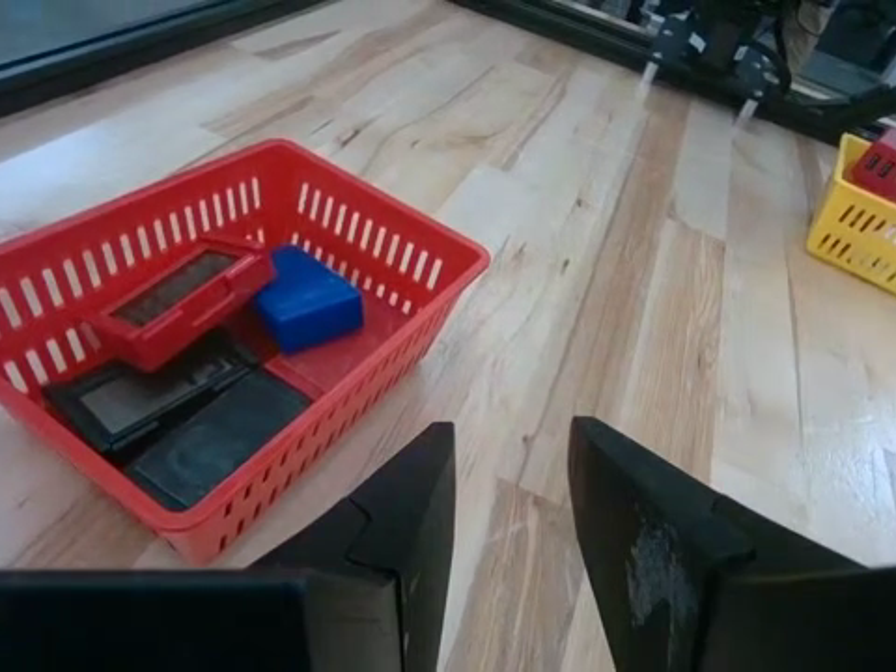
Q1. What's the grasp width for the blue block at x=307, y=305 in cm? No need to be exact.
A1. 4

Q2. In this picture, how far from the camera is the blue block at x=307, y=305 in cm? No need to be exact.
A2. 23

